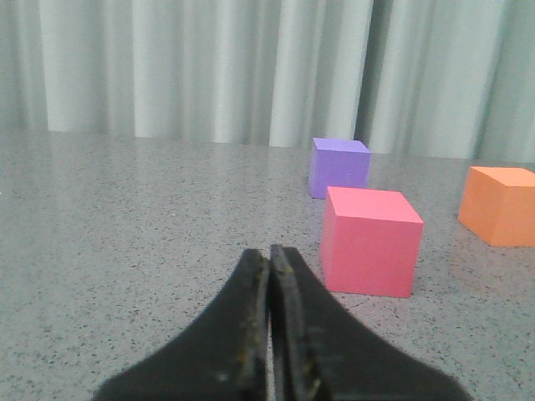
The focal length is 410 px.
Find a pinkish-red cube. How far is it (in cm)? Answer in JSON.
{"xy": [372, 225], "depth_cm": 28.1}
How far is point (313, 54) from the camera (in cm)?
68.0
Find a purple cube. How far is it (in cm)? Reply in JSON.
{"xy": [338, 160], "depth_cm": 46.5}
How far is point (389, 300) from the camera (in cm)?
29.4
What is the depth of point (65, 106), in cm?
68.2
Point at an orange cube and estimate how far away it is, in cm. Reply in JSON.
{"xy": [496, 209], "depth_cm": 38.7}
